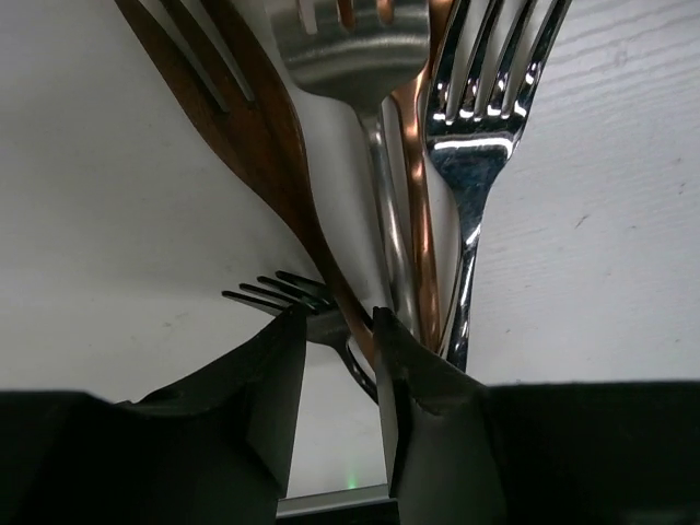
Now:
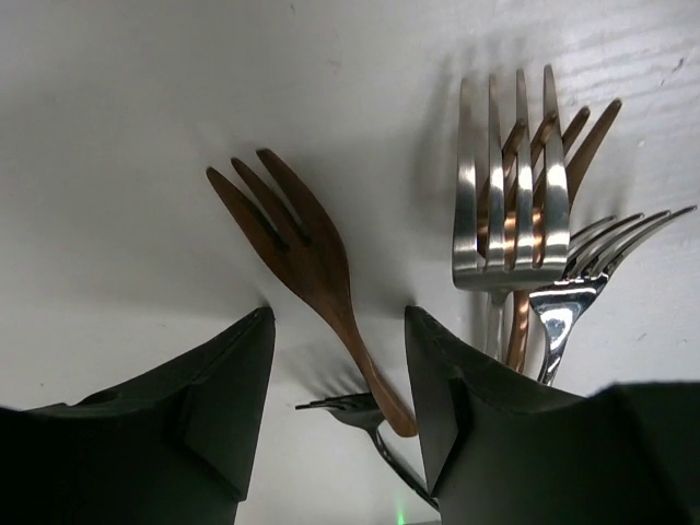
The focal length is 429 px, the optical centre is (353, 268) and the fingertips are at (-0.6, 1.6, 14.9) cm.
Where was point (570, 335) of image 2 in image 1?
[484, 216]
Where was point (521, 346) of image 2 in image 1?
[423, 215]
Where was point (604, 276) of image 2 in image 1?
[520, 113]
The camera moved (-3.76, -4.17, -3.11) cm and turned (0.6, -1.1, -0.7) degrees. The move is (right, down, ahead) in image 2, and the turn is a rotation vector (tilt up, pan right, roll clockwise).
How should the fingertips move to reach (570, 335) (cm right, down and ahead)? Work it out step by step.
Match in image 1: (484, 216)
Lens distortion: small
Without the rotation = (484, 216) rotated by (-0.6, 1.1, 0.7) degrees = (493, 222)
Parallax in y = 222 - 335 = -113 px
Pixels from centre = 222 - 268 = -46 px
Depth = (focal length × move down - pixels from centre × move ahead) / parallax = (429 × (-4.17) - (-46) × (-3.11)) / (-113) = (-1788.93 - 143.06) / (-113) = -1931.99 / (-113) = 17.1 cm
Right of the camera = (x - centre x) × depth / focal length = (570 - 353) × 17.1 / 429 = 8.6 cm
Down from the camera = (y - centre y) × depth / focal length = (335 - 268) × 17.1 / 429 = 2.7 cm
From the fingertips = (right, down, depth) - fingertips = (8.6, 2.7, 17.1) - (-0.6, 1.6, 14.9) = (9.2, 1.1, 2.2) cm
If I closed now, would that point be between the fingertips? no
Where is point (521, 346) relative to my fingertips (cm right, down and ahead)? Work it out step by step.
Match in image 1: (423, 215)
Lens distortion: small
Without the rotation = (423, 215) rotated by (-0.6, 1.1, 0.7) degrees = (432, 220)
Parallax in y = 220 - 346 = -126 px
Pixels from centre = 220 - 268 = -48 px
Depth = (focal length × move down - pixels from centre × move ahead) / parallax = (429 × (-4.17) - (-48) × (-3.11)) / (-126) = (-1788.93 - 149.28) / (-126) = -1938.21 / (-126) = 15.4 cm
Right of the camera = (x - centre x) × depth / focal length = (521 - 353) × 15.4 / 429 = 6.0 cm
Down from the camera = (y - centre y) × depth / focal length = (346 - 268) × 15.4 / 429 = 2.8 cm
From the fingertips = (right, down, depth) - fingertips = (6.0, 2.8, 15.4) - (-0.6, 1.6, 14.9) = (6.6, 1.2, 0.5) cm
If I closed now, would that point be between the fingertips? no
